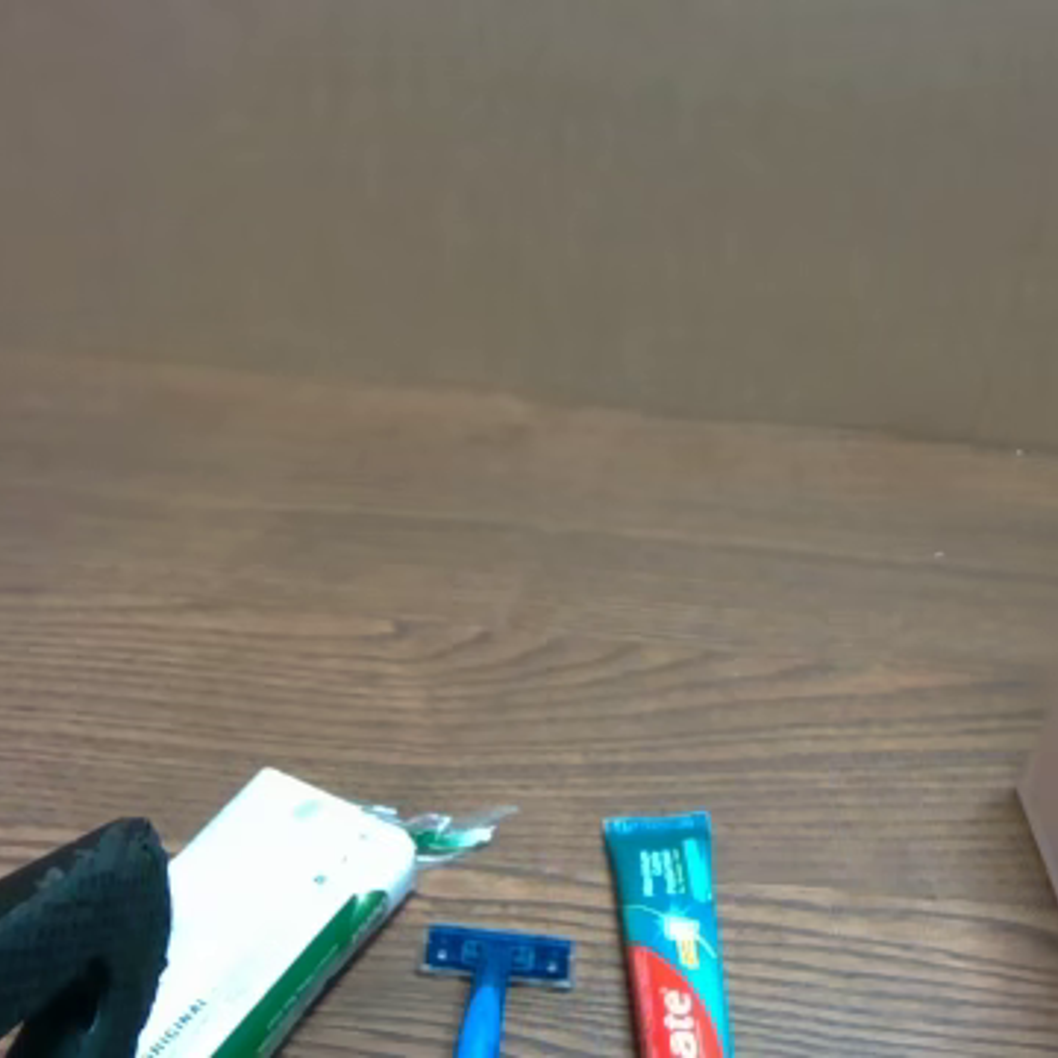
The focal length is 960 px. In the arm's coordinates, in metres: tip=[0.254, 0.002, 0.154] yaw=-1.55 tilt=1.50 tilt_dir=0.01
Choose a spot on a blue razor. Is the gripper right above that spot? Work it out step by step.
Blue razor: at (495, 956)
Going straight down, the gripper lands: below the image
Offset right in the image ~ -0.022 m
Offset up in the image ~ 0.100 m
Image right, in the arm's axes = (cos(yaw), sin(yaw)) = (cos(-1.55), sin(-1.55)) = (0.021, -1.000)
Image up, in the arm's axes = (-sin(yaw), cos(yaw)) = (1.000, 0.021)
Move = offset right * image right + offset up * image up = -0.022 * (0.021, -1.000) + 0.100 * (1.000, 0.021) = (0.100, 0.024) m
New position = tip + move = (0.254, 0.002) + (0.100, 0.024) = (0.354, 0.026) m
Length of the move = sqrt(0.100**2 + 0.024**2) = 0.103 m
Lined up (within 0.02 m)? 0.103 >= 0.02, so no
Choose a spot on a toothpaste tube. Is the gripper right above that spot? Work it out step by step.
Toothpaste tube: at (656, 847)
Going straight down, the gripper lands: below the image
Offset right in the image ~ 0.023 m
Offset up in the image ~ 0.144 m
Image right, in the arm's axes = (cos(yaw), sin(yaw)) = (cos(-1.55), sin(-1.55)) = (0.021, -1.000)
Image up, in the arm's axes = (-sin(yaw), cos(yaw)) = (1.000, 0.021)
Move = offset right * image right + offset up * image up = 0.023 * (0.021, -1.000) + 0.144 * (1.000, 0.021) = (0.144, -0.020) m
New position = tip + move = (0.254, 0.002) + (0.144, -0.020) = (0.398, -0.018) m
Length of the move = sqrt(0.144**2 + (-0.020)**2) = 0.145 m
Lined up (within 0.02 m)? 0.145 >= 0.02, so no
